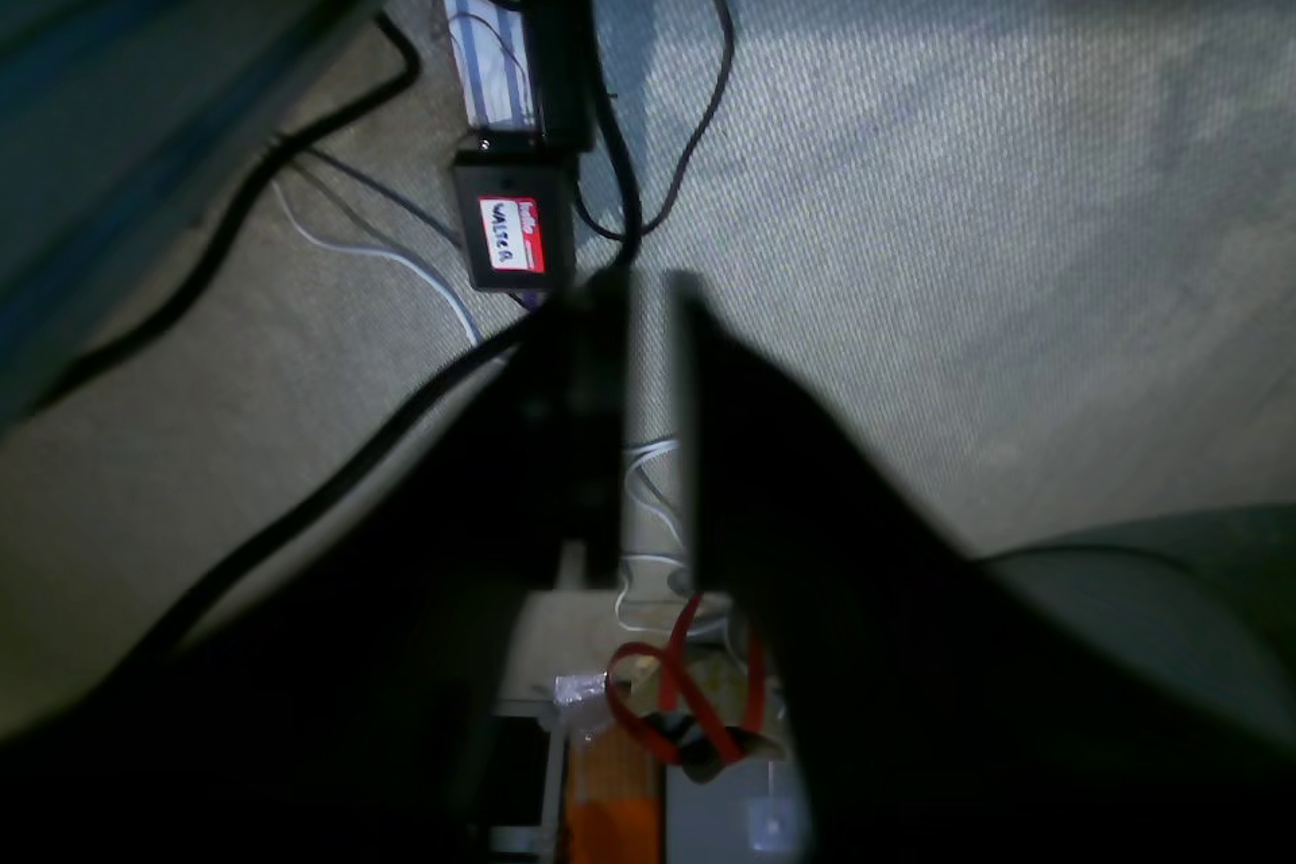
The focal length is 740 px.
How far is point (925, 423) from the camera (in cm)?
106.0
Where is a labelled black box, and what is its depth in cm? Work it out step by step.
Pixel: (510, 236)
Edges: (511, 152), (517, 290)
Size in the image = sqrt((517 - 511)**2 + (290 - 152)**2) = 138 px
Actual size ~ 13.4 cm
Depth = focal length * actual size / size in the image = 740 * 13.4 / 138 = 71.9 cm
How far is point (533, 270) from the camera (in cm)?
70.7
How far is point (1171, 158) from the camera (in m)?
0.78
